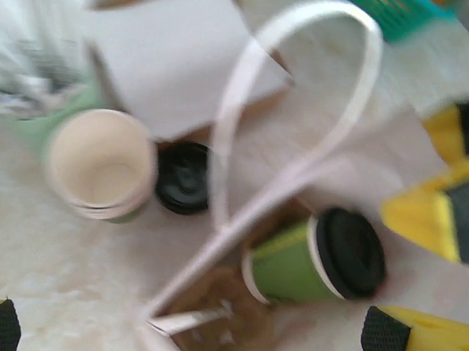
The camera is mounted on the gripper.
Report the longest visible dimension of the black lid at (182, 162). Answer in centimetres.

About 8.8 cm.

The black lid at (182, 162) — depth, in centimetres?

About 44.2 cm.

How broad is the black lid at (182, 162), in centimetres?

About 6.0 cm.

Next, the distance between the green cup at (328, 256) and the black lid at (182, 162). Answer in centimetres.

About 22.7 cm.

